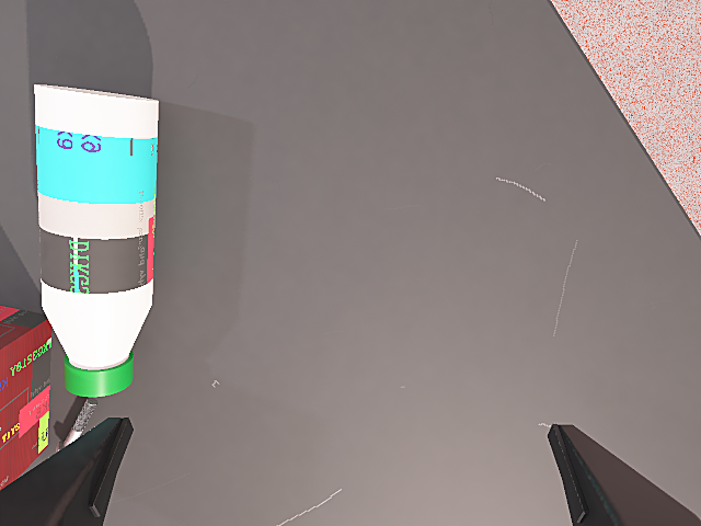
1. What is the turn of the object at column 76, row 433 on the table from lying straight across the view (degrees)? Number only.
58
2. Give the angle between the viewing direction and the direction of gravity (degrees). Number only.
17
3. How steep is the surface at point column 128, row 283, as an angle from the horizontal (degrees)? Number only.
57
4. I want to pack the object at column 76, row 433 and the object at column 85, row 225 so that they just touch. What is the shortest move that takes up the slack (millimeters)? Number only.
26
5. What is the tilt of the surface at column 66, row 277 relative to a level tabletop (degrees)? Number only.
6
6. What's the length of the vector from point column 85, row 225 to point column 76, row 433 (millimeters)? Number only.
137
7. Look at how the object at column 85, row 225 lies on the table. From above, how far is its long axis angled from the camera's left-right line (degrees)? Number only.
82
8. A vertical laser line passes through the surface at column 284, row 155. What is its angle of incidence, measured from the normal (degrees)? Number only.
0
